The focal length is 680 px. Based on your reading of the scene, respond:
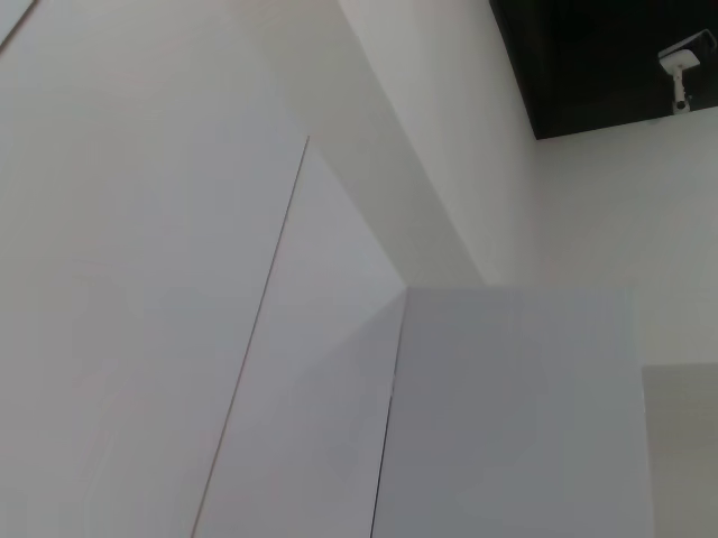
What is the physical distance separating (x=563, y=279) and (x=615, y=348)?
1283 millimetres

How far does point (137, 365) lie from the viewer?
645mm

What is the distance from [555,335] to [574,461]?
0.703 feet

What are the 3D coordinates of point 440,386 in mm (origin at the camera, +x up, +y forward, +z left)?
(-189, 1135, -147)

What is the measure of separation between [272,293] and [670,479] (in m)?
1.433

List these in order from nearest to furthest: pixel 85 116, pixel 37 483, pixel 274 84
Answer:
1. pixel 37 483
2. pixel 85 116
3. pixel 274 84

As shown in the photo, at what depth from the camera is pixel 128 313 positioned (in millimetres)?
642

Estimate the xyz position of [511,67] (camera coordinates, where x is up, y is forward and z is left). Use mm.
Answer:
(758, 2537, -587)

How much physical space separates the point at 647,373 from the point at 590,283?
0.384m

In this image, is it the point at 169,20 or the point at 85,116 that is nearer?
the point at 85,116

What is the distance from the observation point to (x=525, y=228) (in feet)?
7.694

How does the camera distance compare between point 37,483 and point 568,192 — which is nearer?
point 37,483

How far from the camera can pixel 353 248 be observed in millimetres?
1099

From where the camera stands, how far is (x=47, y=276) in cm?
56.6

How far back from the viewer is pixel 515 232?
220.8 cm

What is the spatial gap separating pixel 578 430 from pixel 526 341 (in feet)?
0.572

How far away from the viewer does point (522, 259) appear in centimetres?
223.4

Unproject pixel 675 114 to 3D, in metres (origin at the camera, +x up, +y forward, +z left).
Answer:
(0.586, 2.554, -1.199)

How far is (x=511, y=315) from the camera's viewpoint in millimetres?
1175

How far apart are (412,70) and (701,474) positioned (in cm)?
127.4

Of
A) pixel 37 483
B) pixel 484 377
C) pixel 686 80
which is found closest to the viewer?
pixel 37 483

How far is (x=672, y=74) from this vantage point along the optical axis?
2.487 m
